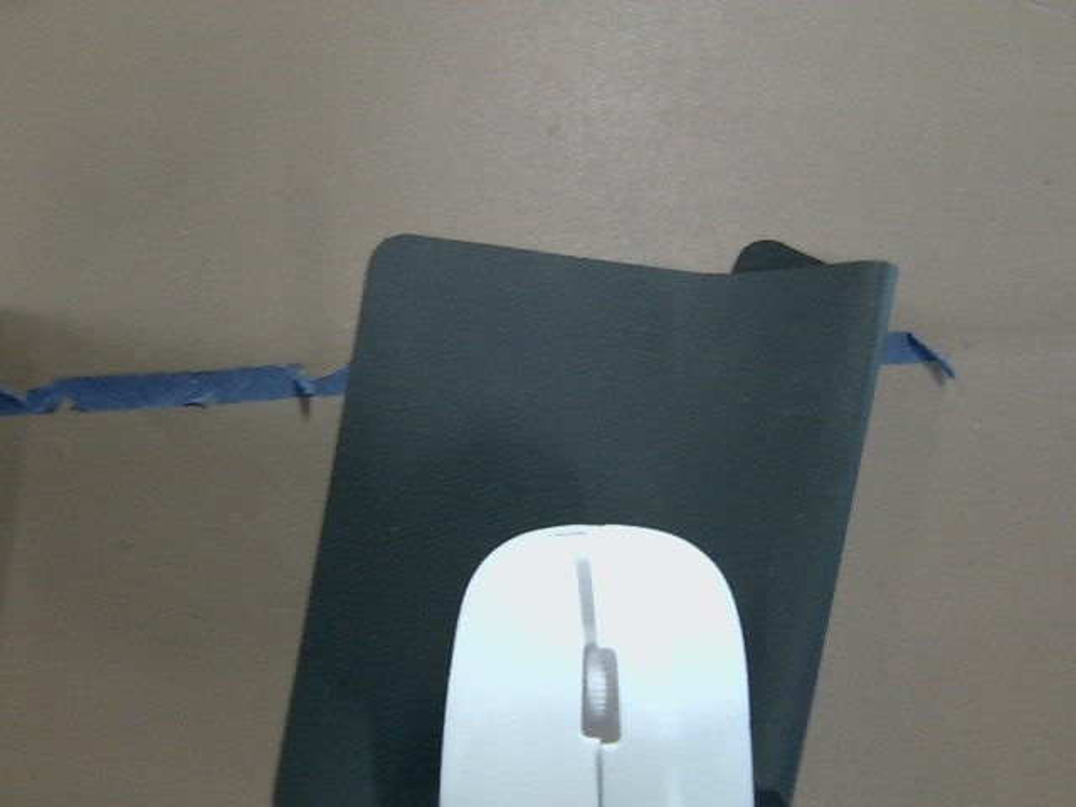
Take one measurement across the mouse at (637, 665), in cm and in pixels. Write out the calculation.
True size ≈ 5.5 cm
Endpoints: (451, 665), (745, 665)
Size in the image = 745 − 451 = 294 px
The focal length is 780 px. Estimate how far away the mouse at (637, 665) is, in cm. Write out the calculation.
Distance = focal length × true size ÷ size in the image = 780 × 5.5 ÷ 294 = 14.6 cm
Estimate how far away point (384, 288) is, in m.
0.227
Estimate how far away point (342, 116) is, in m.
0.238
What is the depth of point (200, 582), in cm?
20.6
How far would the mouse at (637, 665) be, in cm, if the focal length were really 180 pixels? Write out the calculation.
Distance = focal length × true size ÷ size in the image = 180 × 5.5 ÷ 294 = 3.4 cm
